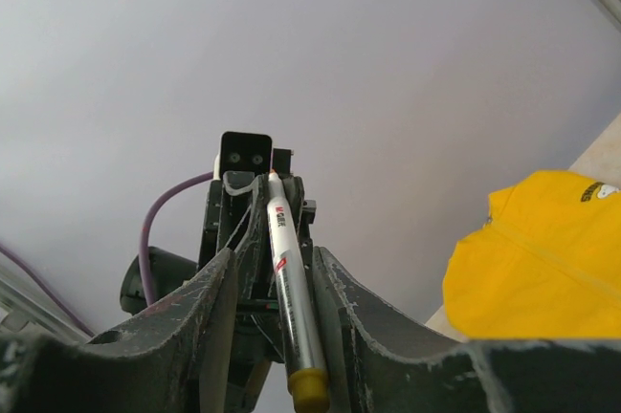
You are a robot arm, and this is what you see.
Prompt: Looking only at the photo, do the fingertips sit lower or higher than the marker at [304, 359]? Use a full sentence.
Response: The fingertips are higher in the photo.

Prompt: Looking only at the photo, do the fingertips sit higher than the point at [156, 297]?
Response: Yes.

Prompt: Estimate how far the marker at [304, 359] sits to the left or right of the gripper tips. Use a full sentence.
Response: Laterally, the marker at [304, 359] lies away from the gripper tips by 0.9 centimeters right.

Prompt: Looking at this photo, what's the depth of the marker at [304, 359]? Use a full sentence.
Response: The marker at [304, 359] lies at roughly 10.7 centimeters from the camera.

